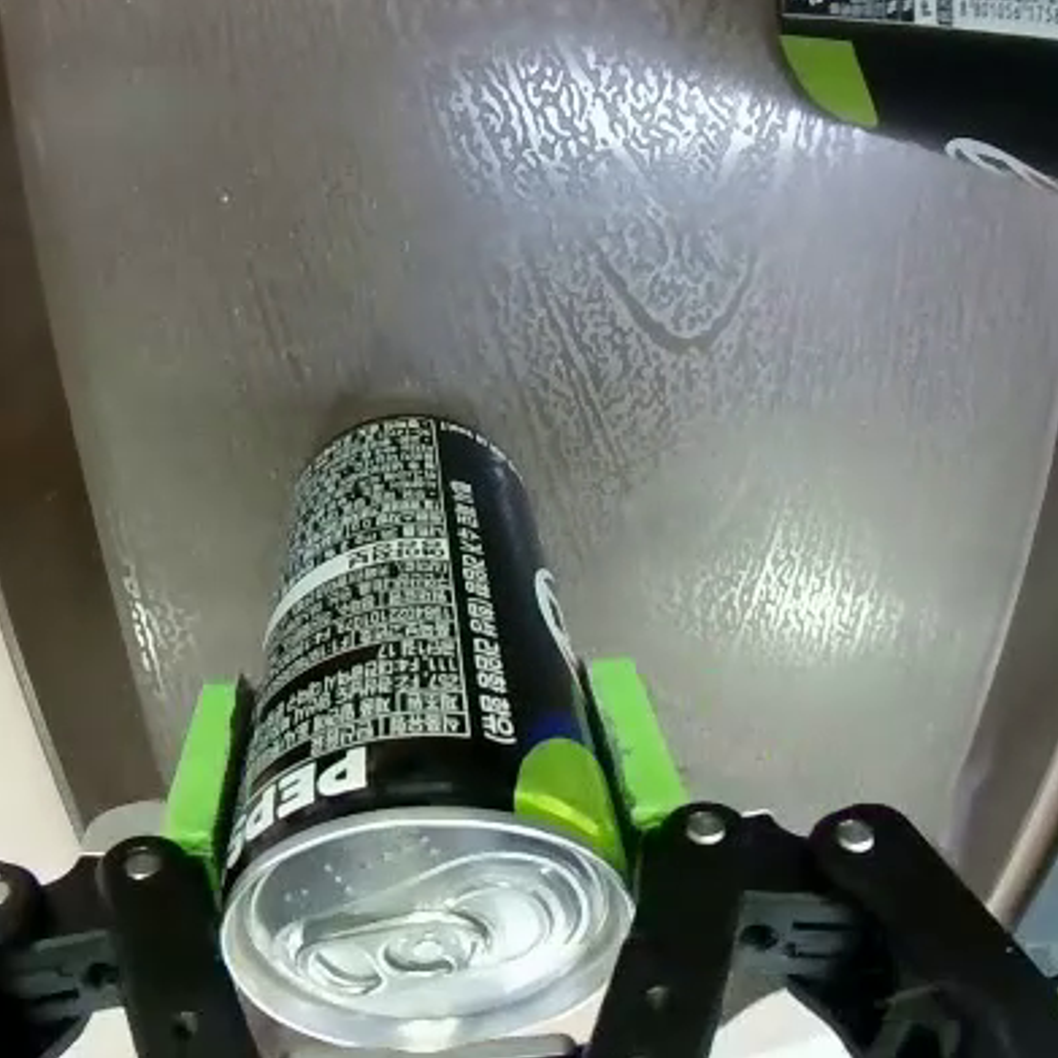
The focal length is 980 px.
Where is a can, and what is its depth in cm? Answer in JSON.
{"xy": [426, 899], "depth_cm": 10.8}
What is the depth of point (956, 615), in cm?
24.7
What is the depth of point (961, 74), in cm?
11.7
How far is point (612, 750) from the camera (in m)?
0.120
